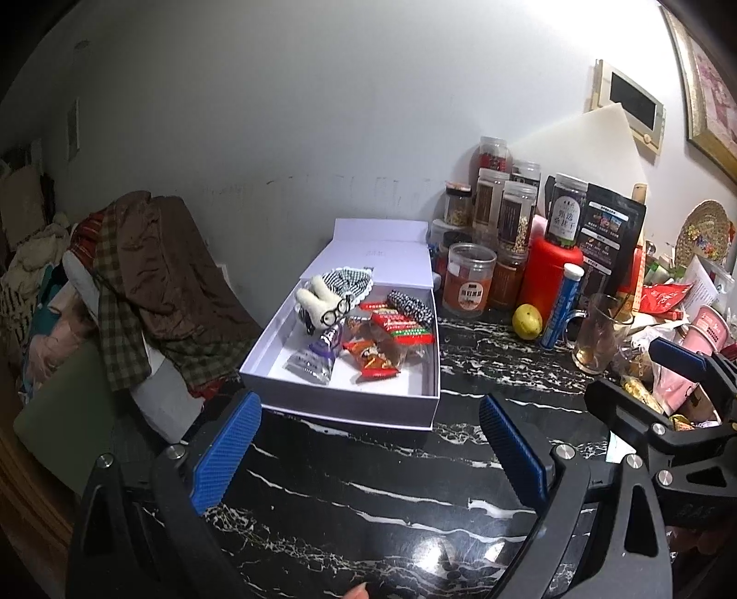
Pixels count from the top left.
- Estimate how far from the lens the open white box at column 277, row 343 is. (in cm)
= 38.6
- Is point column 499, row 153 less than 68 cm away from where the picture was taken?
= Yes.
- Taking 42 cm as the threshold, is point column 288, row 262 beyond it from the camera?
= Yes.
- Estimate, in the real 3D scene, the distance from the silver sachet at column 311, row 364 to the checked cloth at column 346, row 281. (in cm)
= 13.1
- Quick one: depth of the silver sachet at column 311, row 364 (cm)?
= 35.6
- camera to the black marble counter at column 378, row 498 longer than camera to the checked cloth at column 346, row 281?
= No.
